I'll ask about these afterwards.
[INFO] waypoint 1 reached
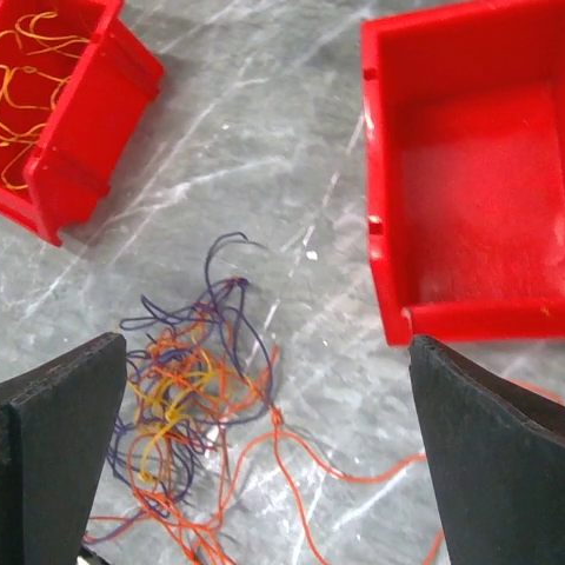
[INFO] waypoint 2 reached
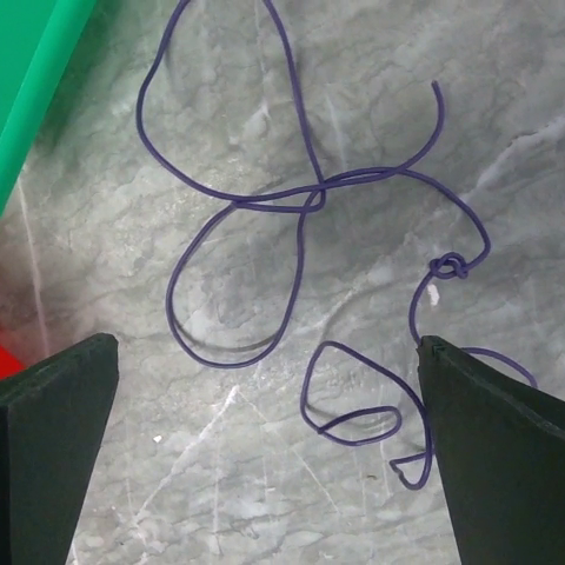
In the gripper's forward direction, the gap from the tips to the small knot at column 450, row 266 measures 0.032 meters.
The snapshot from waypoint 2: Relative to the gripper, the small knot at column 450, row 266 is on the right.
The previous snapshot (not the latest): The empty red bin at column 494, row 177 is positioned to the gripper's right.
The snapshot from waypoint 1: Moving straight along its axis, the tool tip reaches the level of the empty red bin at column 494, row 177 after 0.176 meters.
